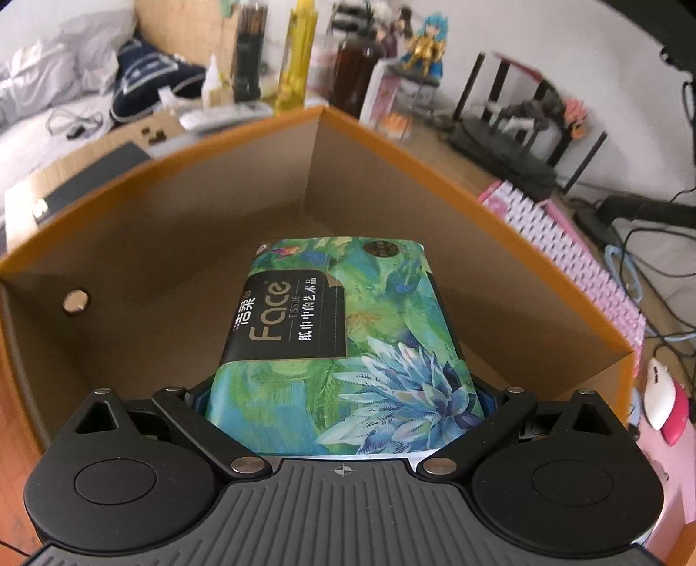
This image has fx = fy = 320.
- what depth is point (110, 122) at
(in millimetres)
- ~832 mm
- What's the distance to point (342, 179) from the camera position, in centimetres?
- ~24.6 cm
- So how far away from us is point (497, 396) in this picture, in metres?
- ~0.089 m
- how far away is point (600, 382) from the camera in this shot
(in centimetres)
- ~16.1 cm
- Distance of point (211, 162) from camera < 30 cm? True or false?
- true
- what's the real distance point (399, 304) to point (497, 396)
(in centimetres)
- ~5.1 cm
